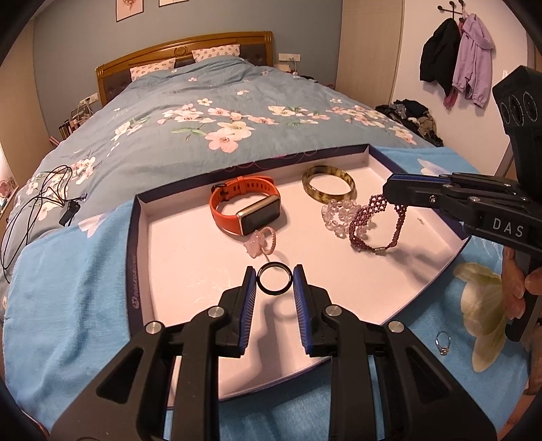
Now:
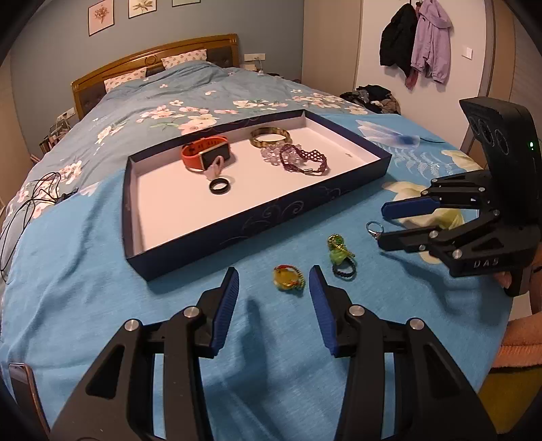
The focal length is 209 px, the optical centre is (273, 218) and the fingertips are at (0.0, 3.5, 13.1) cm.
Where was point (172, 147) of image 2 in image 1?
[197, 185]
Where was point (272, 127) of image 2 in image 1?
[330, 166]
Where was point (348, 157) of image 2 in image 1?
[420, 225]
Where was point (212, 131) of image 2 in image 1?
[253, 167]
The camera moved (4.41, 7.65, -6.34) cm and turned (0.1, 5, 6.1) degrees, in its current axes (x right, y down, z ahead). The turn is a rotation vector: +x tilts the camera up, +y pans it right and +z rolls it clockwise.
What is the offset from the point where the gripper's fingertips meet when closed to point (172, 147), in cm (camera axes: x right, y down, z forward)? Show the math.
Match in image 1: (197, 185)
Lens distortion: too large to triangulate
Depth by eye ≈ 25.5 cm
Right of the camera ≈ -14.0 cm
Down from the camera ≈ -10.0 cm
From the fingertips = (right, down, depth) - fingertips = (-14.0, -10.0, 25.5) - (0.0, 3.5, 13.1) = (-14.0, -13.5, 12.4) cm
Between the fingers? no
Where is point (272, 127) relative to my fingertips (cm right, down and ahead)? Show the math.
Match in image 1: (330, 166)
Lens distortion: too large to triangulate
Depth by eye ≈ 31.5 cm
Right of the camera ≈ -0.2 cm
Down from the camera ≈ -14.7 cm
From the fingertips = (right, down, depth) - fingertips = (-0.2, -14.7, 31.5) - (0.0, 3.5, 13.1) = (-0.2, -18.2, 18.4) cm
Between the fingers? no
